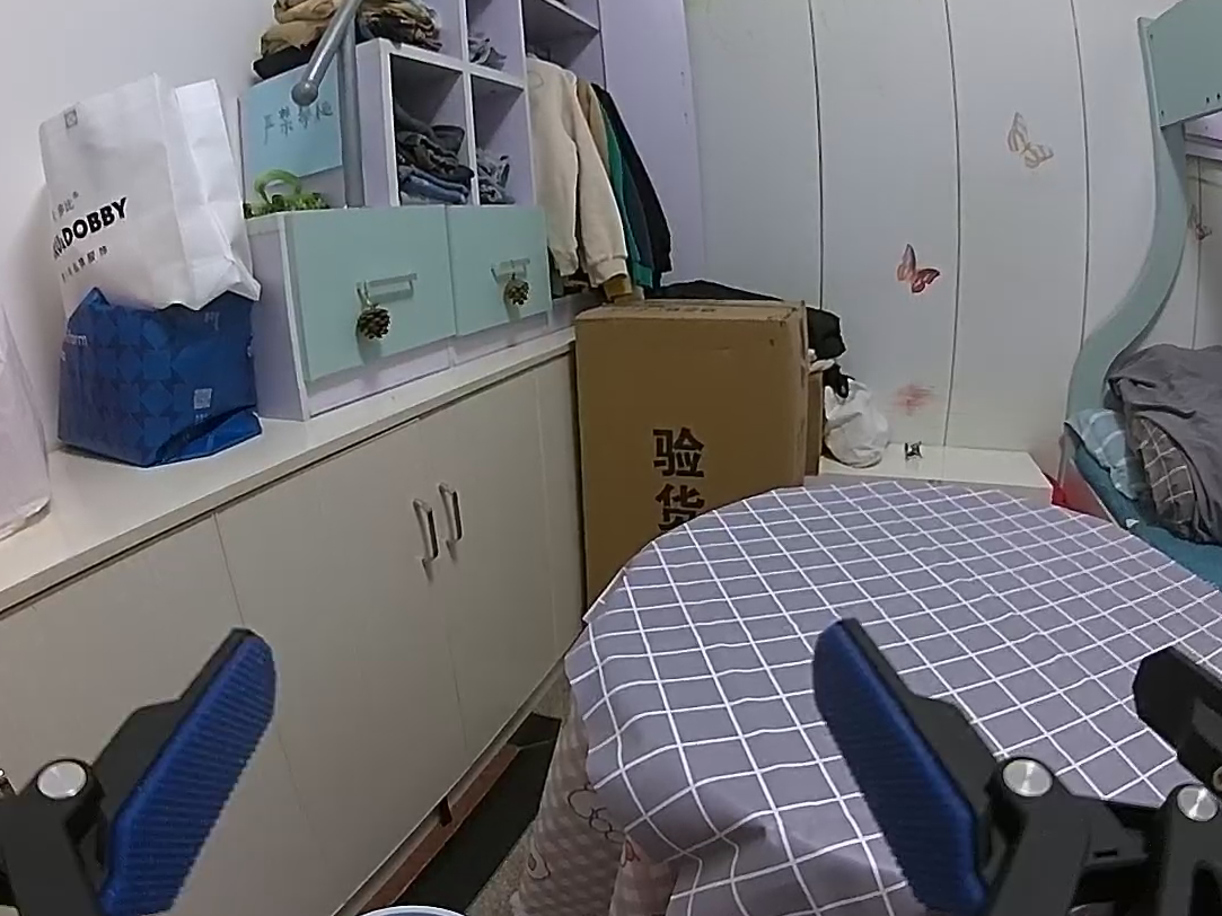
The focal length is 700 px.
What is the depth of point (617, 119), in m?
1.666
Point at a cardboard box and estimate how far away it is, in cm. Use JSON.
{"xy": [688, 392], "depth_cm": 132.6}
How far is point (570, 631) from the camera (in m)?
1.558
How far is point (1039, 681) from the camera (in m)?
0.369
